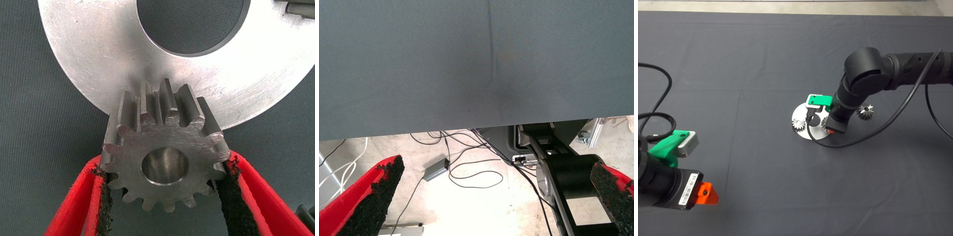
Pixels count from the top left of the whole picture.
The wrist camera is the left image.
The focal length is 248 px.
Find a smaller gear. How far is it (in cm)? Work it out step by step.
Location: (164, 155)
Edge pixels: (134, 95), (187, 205)
Span in the image = √((187 - 134)² + (205 - 95)²) = 122 px
Physical span ≈ 4.4 cm
Depth = focal length × physical span / span in the image = 248 × 4.4 / 122 = 8.9 cm
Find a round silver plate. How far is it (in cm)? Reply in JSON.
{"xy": [98, 61], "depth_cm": 11.6}
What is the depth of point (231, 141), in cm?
14.2
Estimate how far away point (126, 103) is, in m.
0.086
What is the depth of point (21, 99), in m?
0.130
